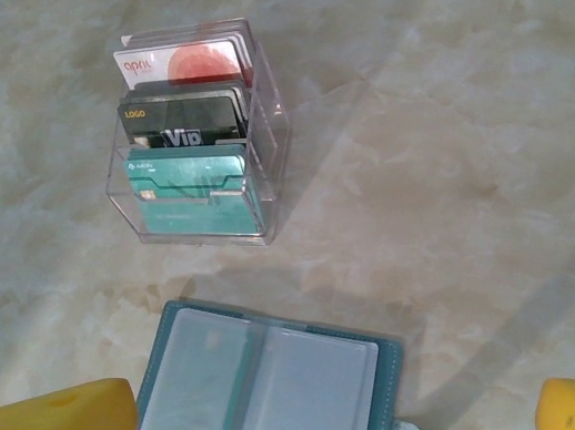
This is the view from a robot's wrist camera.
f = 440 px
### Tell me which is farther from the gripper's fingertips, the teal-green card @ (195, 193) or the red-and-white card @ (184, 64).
the red-and-white card

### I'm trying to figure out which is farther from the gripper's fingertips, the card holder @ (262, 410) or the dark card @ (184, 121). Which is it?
the dark card

